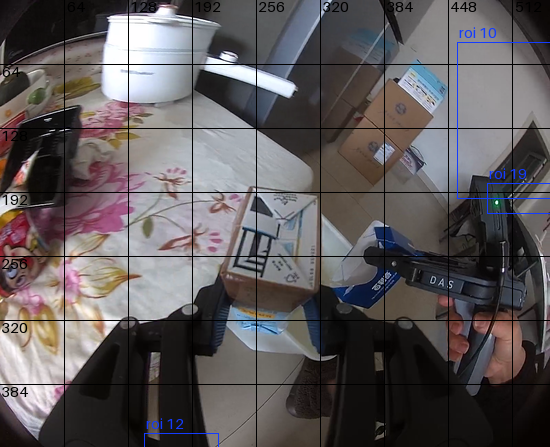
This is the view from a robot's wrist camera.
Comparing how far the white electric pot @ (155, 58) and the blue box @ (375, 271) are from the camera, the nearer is the blue box.
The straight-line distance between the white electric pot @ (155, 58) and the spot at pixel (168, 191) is 238 mm.
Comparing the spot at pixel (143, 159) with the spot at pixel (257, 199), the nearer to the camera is the spot at pixel (257, 199).
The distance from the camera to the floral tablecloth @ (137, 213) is 197 mm.
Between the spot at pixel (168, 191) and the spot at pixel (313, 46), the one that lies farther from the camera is the spot at pixel (313, 46).
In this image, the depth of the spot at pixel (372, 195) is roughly 1122 mm.
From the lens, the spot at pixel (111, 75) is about 236 mm away.
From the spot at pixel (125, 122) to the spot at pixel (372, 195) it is 1209 mm.
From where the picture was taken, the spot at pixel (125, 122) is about 270 mm away.
